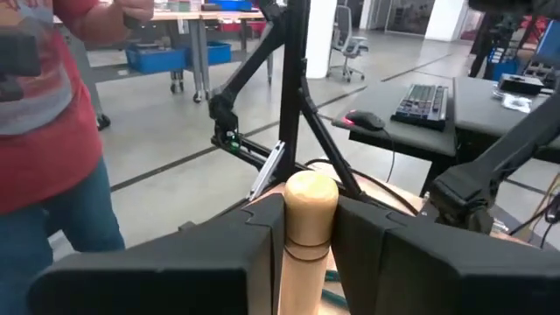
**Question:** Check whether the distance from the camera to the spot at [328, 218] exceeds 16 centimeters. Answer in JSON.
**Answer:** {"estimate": false}

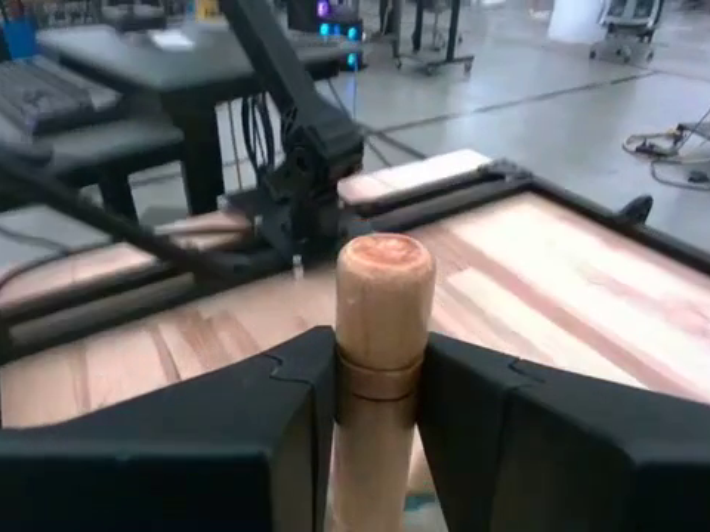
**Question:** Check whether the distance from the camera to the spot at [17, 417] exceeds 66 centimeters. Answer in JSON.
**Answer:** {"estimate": false}

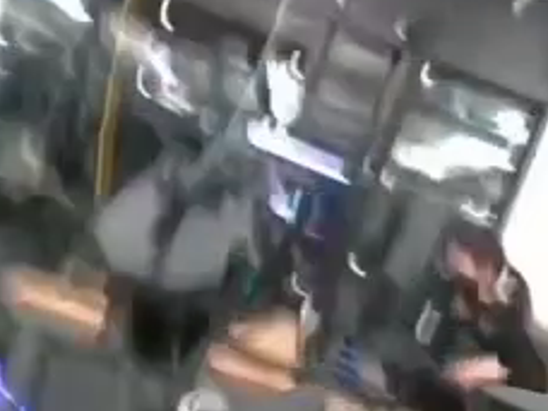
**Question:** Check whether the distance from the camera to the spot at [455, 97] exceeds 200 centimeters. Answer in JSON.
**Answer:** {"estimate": true}

